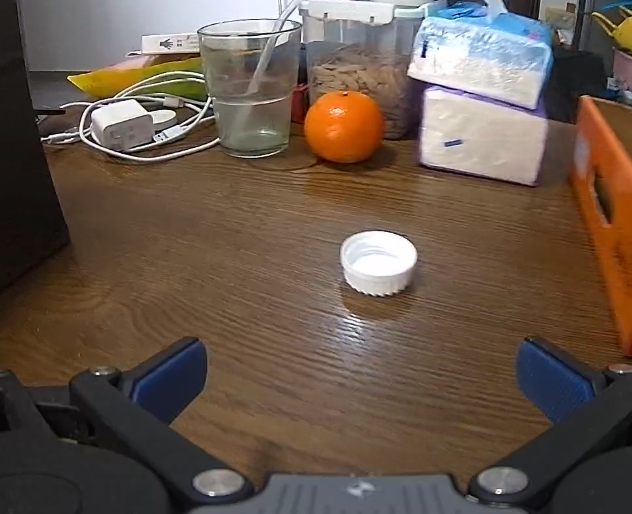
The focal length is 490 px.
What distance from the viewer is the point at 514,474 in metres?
0.061

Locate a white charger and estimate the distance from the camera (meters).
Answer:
(122,124), 0.397 meters

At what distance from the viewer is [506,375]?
8.15 inches

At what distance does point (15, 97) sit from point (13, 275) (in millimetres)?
107

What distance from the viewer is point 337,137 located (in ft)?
1.180

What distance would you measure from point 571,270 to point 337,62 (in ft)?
0.866

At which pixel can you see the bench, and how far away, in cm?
(247, 243), 29.8 cm

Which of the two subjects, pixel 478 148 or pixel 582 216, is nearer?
pixel 582 216

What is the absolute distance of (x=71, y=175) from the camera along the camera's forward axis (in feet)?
1.252

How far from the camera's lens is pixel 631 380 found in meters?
0.083

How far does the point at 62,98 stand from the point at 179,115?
10.433 feet

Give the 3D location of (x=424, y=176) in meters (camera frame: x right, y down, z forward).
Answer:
(0.083, -0.062, 0.365)

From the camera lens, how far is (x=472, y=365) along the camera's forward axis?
0.702 ft

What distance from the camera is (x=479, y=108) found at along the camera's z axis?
1.085 ft

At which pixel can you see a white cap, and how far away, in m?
[378, 263], 0.259 m

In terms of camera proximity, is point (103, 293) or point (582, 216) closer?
point (103, 293)

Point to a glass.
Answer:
(249, 86)

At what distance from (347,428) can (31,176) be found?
230 mm

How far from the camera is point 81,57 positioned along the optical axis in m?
3.202

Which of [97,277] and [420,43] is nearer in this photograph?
[97,277]

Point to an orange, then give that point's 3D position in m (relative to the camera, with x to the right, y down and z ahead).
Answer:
[344, 126], at (0.021, -0.098, 0.357)

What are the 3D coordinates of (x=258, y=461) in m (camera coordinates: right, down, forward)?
(-0.024, 0.080, 0.178)
